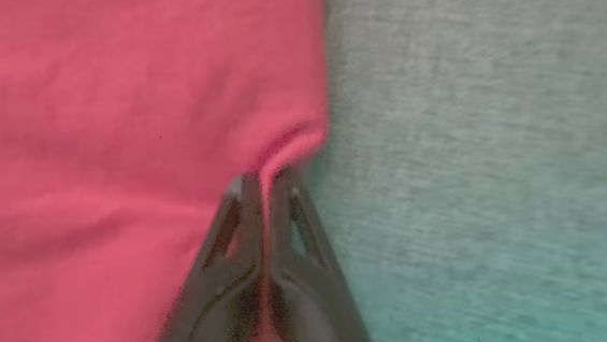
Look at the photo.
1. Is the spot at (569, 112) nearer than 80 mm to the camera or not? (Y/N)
N
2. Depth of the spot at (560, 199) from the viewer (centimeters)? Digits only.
10.1
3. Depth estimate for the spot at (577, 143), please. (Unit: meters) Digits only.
0.104
